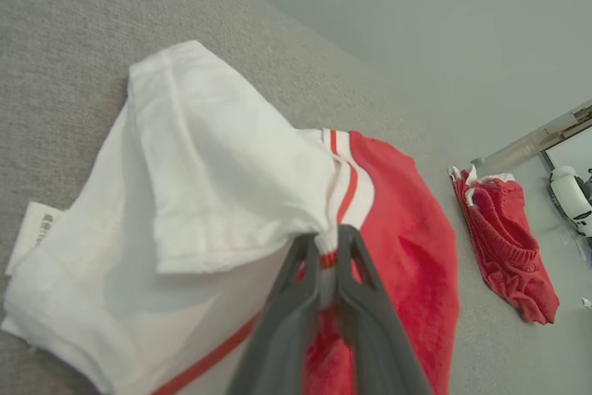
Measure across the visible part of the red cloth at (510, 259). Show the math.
Physical size ≈ 16.3 cm
Edges: (485, 183), (531, 321)
Apparent size = sqrt((531 - 485)^2 + (321 - 183)^2) = 145 px
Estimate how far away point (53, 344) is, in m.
0.106
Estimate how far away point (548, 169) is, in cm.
366.2
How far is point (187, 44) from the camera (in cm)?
16.6
